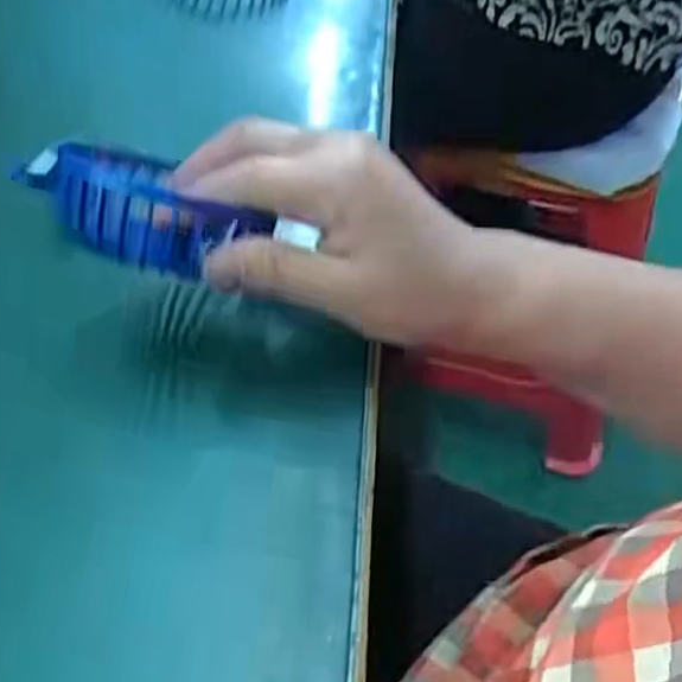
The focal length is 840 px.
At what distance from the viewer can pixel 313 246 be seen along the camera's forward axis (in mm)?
322

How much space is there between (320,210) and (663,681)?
0.640 feet

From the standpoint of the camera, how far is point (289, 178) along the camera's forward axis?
0.32m

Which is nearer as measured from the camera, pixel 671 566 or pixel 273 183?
pixel 671 566

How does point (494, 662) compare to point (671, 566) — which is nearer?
point (671, 566)

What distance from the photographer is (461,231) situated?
1.147ft

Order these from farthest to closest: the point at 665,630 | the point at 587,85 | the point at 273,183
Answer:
the point at 587,85 > the point at 273,183 > the point at 665,630

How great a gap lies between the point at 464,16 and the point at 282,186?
589mm

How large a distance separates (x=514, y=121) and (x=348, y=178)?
0.63 m

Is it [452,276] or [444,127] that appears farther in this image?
[444,127]

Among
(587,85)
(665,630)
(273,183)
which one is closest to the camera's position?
(665,630)

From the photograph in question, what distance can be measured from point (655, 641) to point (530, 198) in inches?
30.48

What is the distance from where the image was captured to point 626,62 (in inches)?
32.90

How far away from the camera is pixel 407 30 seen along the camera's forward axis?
0.85m

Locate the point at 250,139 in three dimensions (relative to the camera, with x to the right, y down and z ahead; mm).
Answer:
(-34, -73, 323)

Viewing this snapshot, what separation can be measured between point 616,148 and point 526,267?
0.67m

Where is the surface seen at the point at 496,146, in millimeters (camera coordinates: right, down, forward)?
(162, -201, 927)

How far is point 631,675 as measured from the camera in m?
0.26

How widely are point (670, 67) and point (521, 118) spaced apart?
0.475 feet

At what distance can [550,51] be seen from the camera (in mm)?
838

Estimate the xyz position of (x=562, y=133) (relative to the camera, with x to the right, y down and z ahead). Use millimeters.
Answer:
(227, -210, 912)

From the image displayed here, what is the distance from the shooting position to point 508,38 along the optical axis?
837 mm

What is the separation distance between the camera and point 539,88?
870 mm
